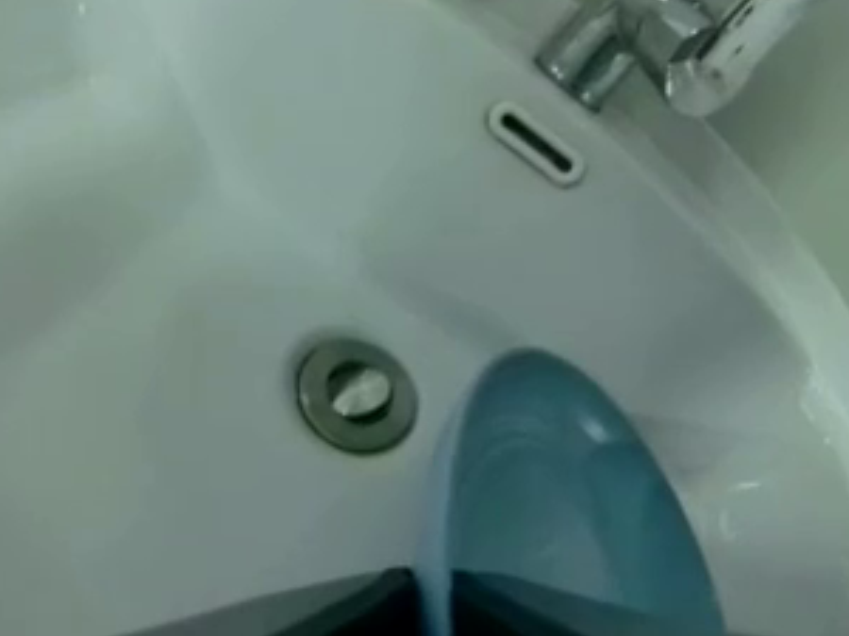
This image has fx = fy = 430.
the drain near 355,391 breadth: 0.064 m
the faucet near 649,15 camera distance: 0.152 m
